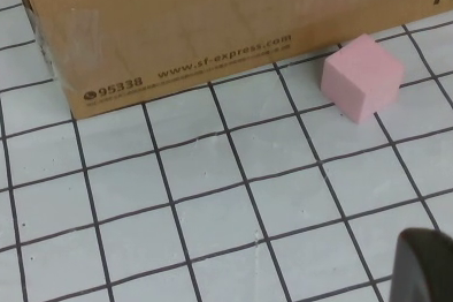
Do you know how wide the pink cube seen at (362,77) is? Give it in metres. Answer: My estimate is 0.046 metres.
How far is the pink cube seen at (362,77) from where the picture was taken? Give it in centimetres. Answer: Maybe 42.9 centimetres.
